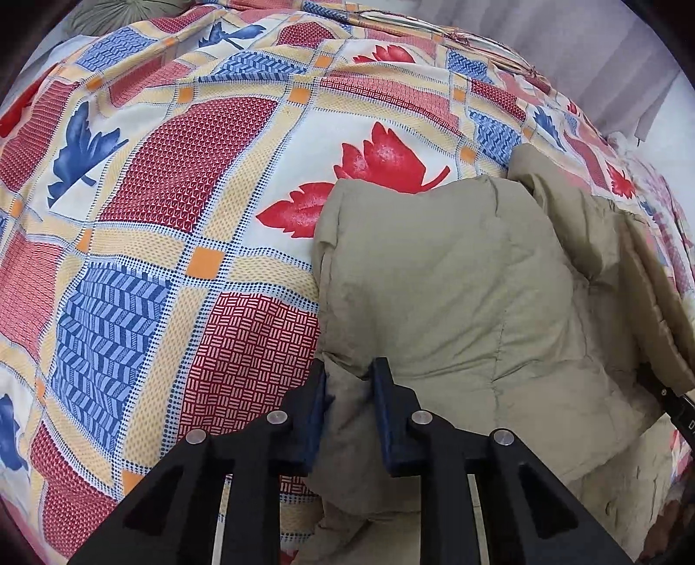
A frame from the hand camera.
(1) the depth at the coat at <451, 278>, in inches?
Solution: approx. 4.7 inches
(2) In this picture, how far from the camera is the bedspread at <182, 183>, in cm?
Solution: approx. 13.7 centimetres
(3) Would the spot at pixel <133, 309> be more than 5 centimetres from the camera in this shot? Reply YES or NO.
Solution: YES
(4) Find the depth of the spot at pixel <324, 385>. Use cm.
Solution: approx. 9.8 centimetres
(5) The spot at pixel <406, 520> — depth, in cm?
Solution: approx. 8.4 centimetres
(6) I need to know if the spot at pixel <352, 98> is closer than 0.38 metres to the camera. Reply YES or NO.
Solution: YES
